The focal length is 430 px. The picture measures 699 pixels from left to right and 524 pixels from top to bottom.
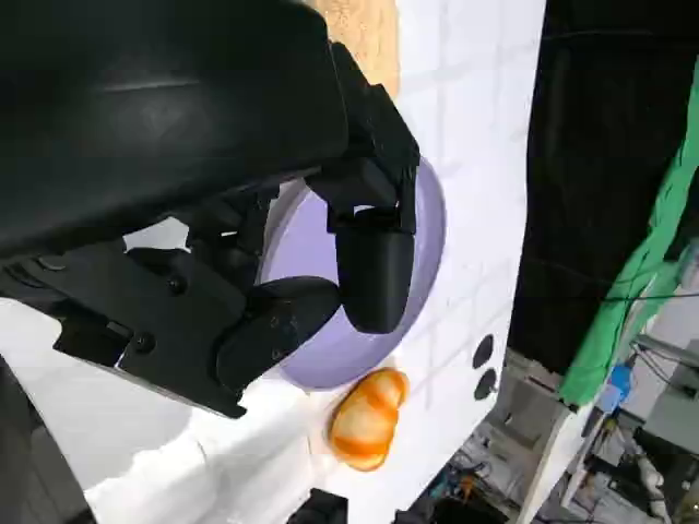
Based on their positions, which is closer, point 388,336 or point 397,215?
point 397,215

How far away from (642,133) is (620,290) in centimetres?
28.7

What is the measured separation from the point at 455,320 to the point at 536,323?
506 millimetres

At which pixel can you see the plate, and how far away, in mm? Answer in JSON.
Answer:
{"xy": [431, 218], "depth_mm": 374}

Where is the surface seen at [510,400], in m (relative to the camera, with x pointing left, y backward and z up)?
(-0.747, -2.060, -0.659)

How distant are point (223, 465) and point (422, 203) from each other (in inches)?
10.25

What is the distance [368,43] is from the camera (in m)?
0.22

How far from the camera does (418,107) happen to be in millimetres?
345

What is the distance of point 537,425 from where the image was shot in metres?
1.97

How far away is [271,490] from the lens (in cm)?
37.4

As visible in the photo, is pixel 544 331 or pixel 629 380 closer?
pixel 544 331

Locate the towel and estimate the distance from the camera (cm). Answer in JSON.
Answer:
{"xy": [360, 33], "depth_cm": 21.3}

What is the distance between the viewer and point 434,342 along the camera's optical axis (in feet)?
1.66

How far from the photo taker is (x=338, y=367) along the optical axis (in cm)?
36.6

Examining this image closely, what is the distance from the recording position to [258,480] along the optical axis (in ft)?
1.17

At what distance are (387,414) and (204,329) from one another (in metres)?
0.34

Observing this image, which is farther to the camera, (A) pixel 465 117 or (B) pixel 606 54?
(B) pixel 606 54

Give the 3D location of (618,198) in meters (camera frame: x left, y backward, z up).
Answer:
(-0.475, -0.770, 0.119)

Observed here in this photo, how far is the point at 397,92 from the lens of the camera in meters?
0.24
